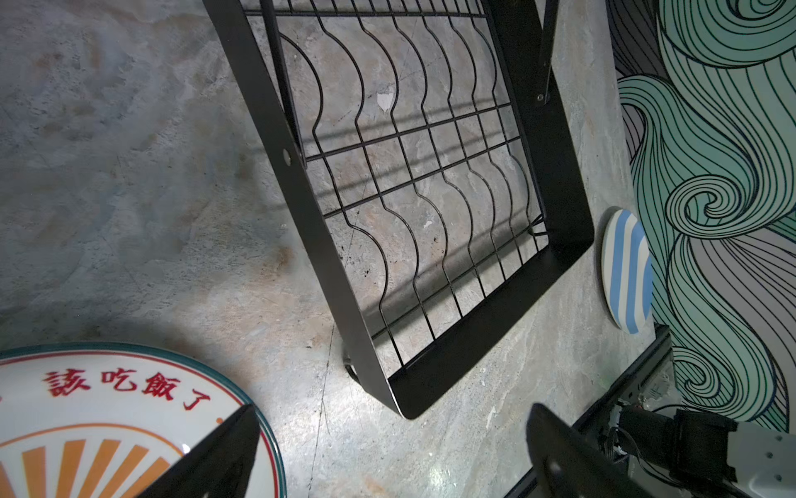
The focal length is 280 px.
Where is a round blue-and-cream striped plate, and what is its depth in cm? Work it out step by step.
Pixel: (626, 250)
Opposite edges: (622, 210), (631, 333)
Span in pixels = √((631 − 622)² + (333 − 210)²) = 123 px
Actual span ≈ 20.0 cm
Depth = focal length × actual span / span in pixels = 280 × 20.0 / 123 = 45.5 cm
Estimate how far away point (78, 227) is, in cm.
14.4
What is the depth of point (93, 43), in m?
0.152
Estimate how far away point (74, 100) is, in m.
0.146
